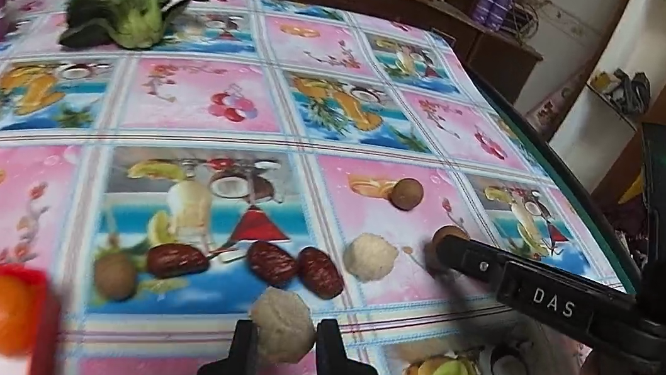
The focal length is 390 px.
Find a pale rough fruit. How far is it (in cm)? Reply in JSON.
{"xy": [282, 334], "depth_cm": 12.0}
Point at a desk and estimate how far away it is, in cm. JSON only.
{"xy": [187, 104], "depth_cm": 29.6}
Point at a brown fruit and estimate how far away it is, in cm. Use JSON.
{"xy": [116, 275], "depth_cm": 16.3}
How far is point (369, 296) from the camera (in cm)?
21.0
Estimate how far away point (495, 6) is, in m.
1.14
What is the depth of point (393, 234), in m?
0.25
